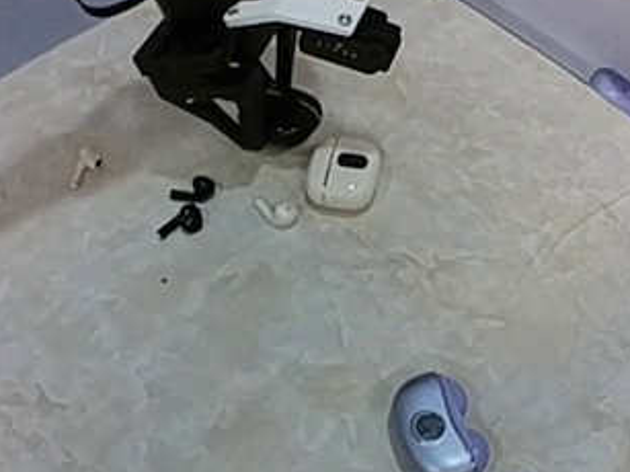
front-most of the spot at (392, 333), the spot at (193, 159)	The spot at (392, 333)
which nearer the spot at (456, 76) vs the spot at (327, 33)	The spot at (327, 33)
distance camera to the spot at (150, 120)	51 cm
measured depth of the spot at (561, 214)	43 cm
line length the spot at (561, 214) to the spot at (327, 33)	19 cm
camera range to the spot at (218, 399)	38 cm
